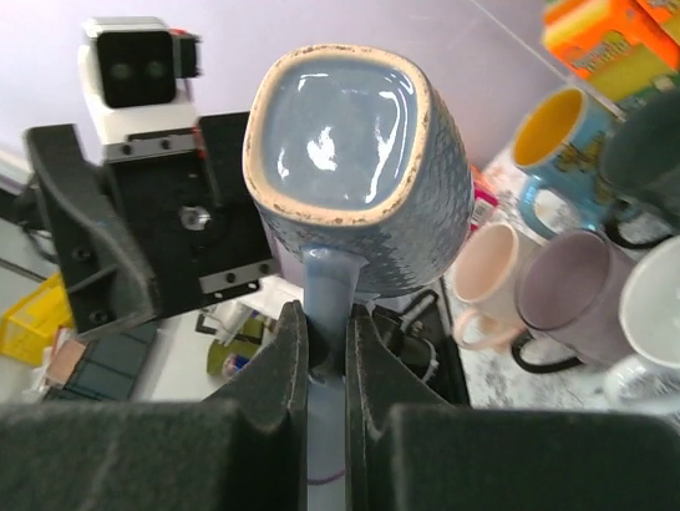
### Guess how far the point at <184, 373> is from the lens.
279.5 centimeters

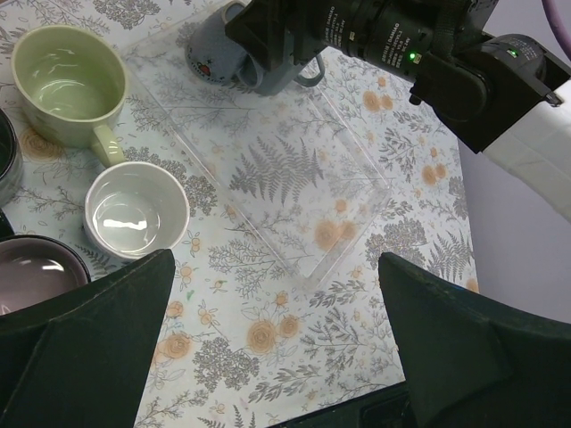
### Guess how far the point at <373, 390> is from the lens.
51.9 centimeters

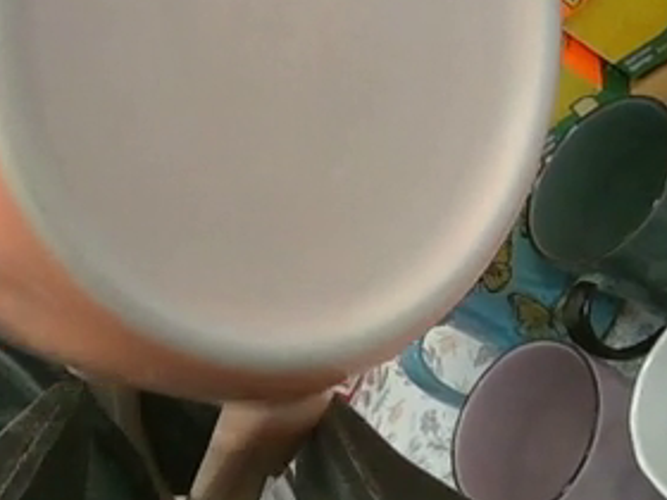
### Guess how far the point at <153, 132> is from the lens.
9.2 centimeters

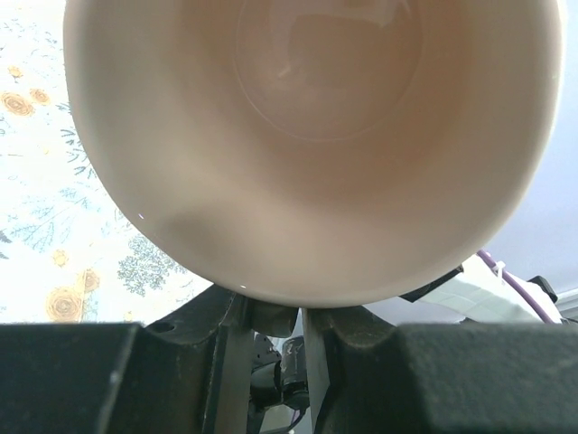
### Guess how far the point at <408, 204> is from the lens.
10.0 centimeters

